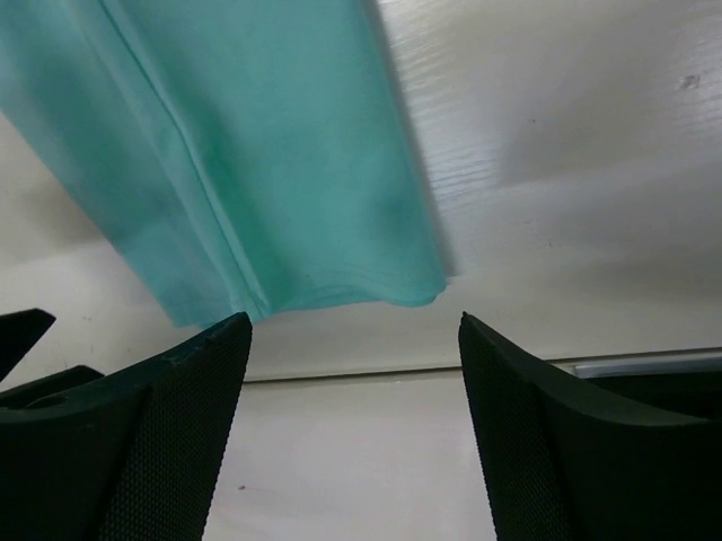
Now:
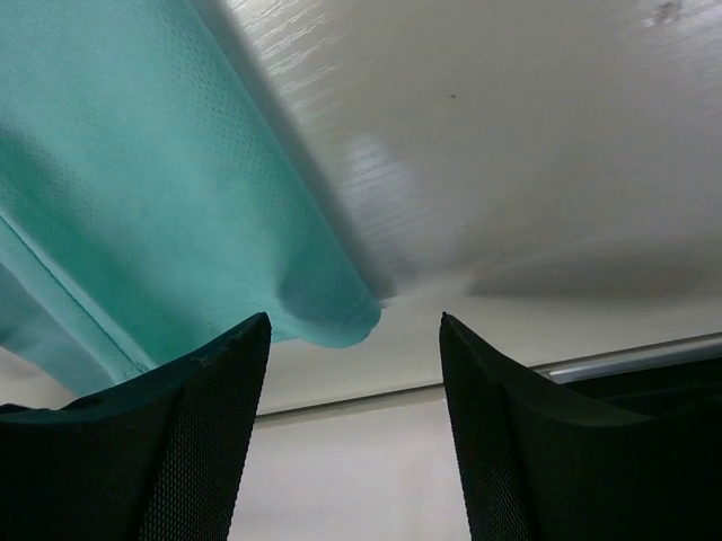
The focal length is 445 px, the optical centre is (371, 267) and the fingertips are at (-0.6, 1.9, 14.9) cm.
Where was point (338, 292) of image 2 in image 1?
[418, 260]
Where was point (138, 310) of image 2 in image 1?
[261, 249]
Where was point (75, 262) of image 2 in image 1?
[229, 200]
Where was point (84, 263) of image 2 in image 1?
[234, 202]
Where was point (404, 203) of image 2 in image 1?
[483, 196]
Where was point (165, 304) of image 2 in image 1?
[278, 252]
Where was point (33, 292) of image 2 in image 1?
[192, 218]
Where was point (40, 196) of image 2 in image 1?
[221, 151]
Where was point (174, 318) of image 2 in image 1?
[282, 264]
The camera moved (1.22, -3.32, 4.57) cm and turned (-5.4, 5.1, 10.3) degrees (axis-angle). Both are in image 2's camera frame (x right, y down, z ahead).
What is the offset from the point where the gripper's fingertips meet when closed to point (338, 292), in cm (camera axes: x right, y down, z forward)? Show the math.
Same point in image 1: (418, 260)
Lens distortion: small
With the camera's turn undone = (418, 260) rotated by (5.4, -5.1, -10.3) degrees = (373, 213)
Shift in y = 213 - 292 = -79 px
Pixels from centre = 213 - 267 = -54 px
Depth = (focal length * move down - pixels from centre * move ahead) / shift = (445 * (-3.32) - (-54) * 4.57) / (-79) = (-1477.4 - (-246.78)) / (-79) = -1230.62 / (-79) = 15.6 cm
Right of the camera = (x - centre x) * depth / focal length = (338 - 371) * 15.6 / 445 = -1.2 cm
Down from the camera = (y - centre y) * depth / focal length = (292 - 267) * 15.6 / 445 = 0.9 cm
From the fingertips = (right, down, depth) - fingertips = (-1.2, 0.9, 15.6) - (-0.6, 1.9, 14.9) = (-0.6, -1.0, 0.7) cm
Is that point where the fingertips would close? maybe
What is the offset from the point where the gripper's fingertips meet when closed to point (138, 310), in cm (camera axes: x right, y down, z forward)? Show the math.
Same point in image 1: (261, 249)
Lens distortion: small
With the camera's turn undone = (261, 249) rotated by (5.4, -5.1, -10.3) degrees = (212, 230)
Shift in y = 230 - 310 = -80 px
Pixels from centre = 230 - 267 = -37 px
Depth = (focal length * move down - pixels from centre * move ahead) / shift = (445 * (-3.32) - (-37) * 4.57) / (-80) = (-1477.4 - (-169.09)) / (-80) = -1308.31 / (-80) = 16.4 cm
Right of the camera = (x - centre x) * depth / focal length = (138 - 371) * 16.4 / 445 = -8.6 cm
Down from the camera = (y - centre y) * depth / focal length = (310 - 267) * 16.4 / 445 = 1.6 cm
From the fingertips = (right, down, depth) - fingertips = (-8.6, 1.6, 16.4) - (-0.6, 1.9, 14.9) = (-8.0, -0.3, 1.5) cm
Is that point where the fingertips would close? no
